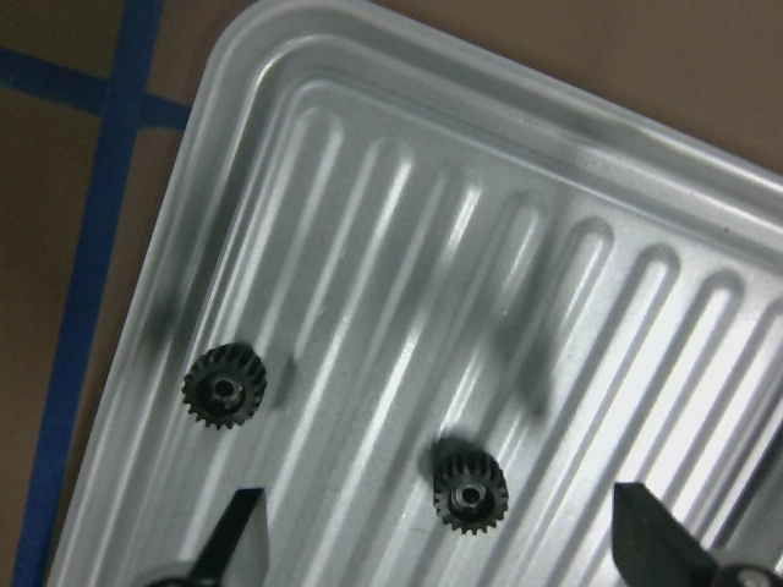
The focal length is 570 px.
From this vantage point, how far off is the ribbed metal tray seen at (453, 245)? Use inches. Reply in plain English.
That's 6 inches.

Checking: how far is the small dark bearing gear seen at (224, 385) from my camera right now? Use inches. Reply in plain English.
The camera is 6 inches from the small dark bearing gear seen at (224, 385).

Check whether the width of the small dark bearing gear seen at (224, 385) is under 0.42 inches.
No

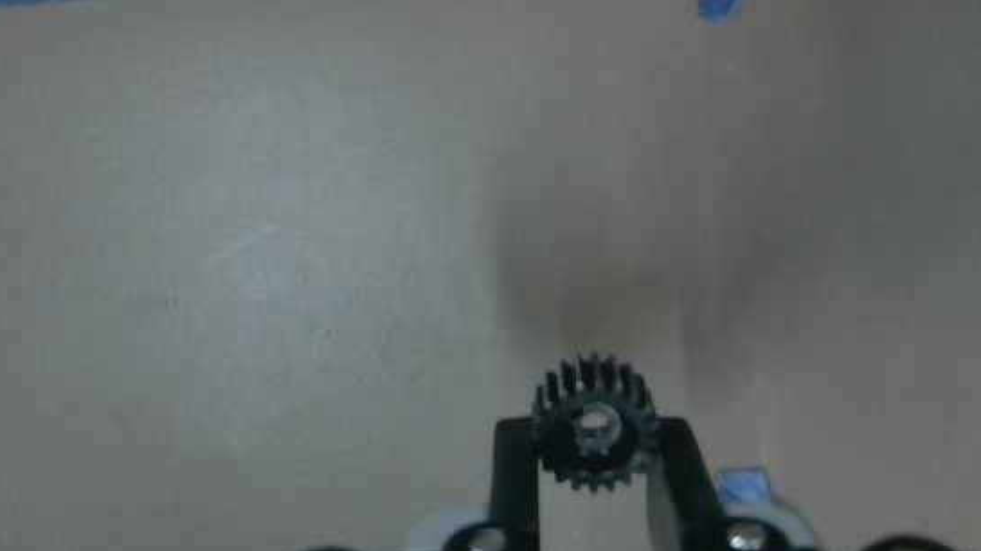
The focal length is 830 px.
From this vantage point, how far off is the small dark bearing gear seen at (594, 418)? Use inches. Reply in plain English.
That's 6 inches.

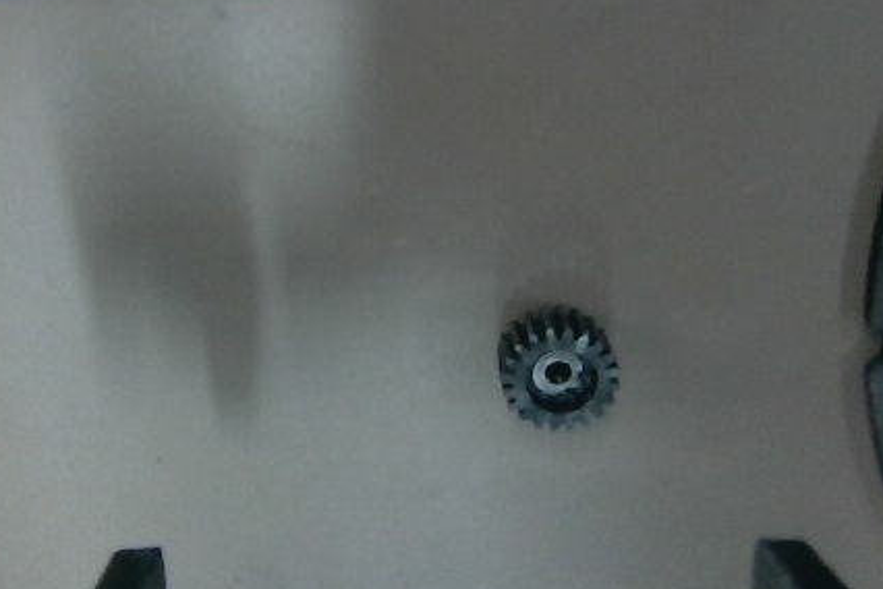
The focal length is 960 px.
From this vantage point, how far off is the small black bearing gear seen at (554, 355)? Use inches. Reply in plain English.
That's 7 inches.

